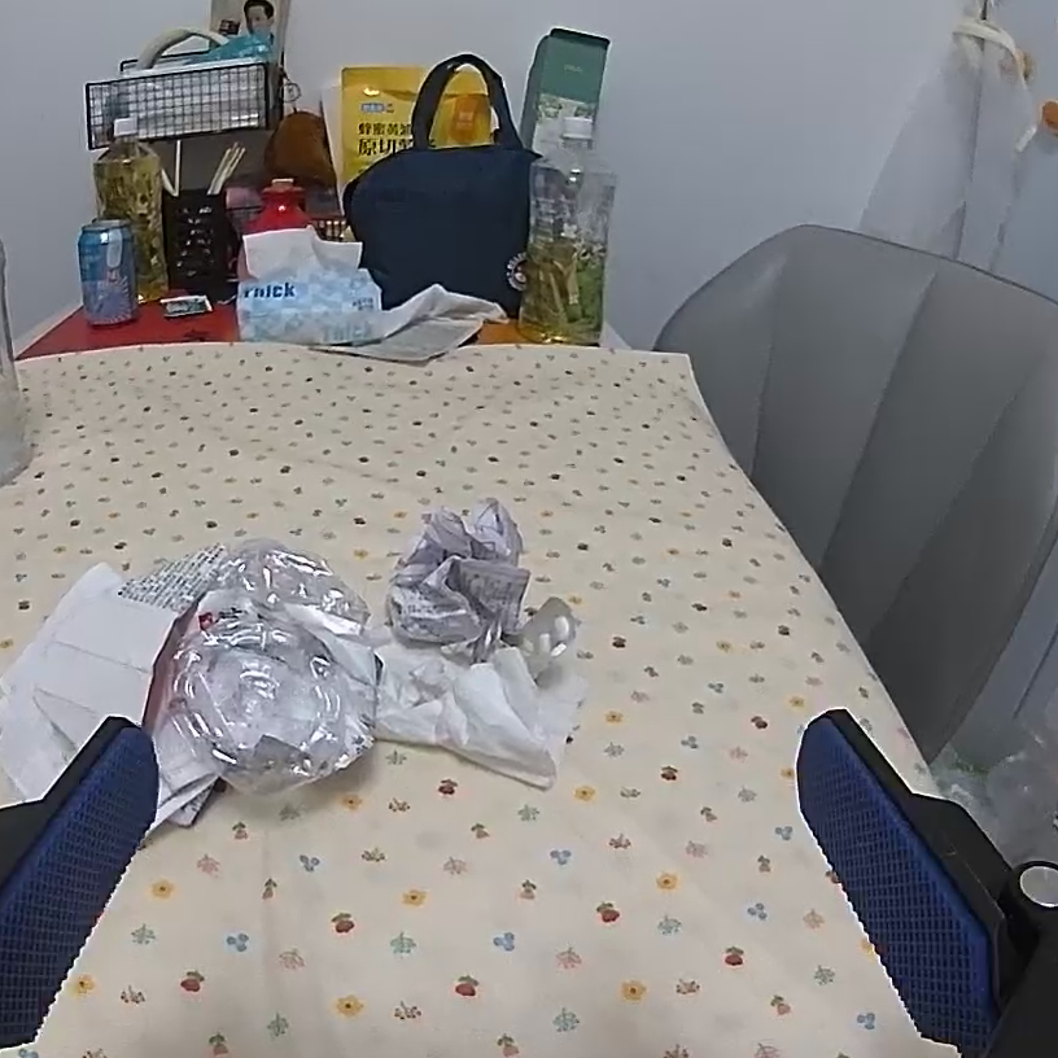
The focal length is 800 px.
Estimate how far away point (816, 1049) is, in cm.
19.1
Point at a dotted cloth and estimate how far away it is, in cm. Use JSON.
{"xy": [419, 1034], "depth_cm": 20.1}
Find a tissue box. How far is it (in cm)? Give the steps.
Pixel: (318, 309)
Opposite edges: (236, 307), (380, 307)
Apparent span = 380 - 236 = 144 px
Real span ≈ 13.7 cm
Distance = focal length * real span / apparent span = 800 * 13.7 / 144 = 76.1 cm
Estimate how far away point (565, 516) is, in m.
0.485
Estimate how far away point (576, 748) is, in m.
0.316
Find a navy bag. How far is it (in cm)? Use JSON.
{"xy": [433, 215], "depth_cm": 80.9}
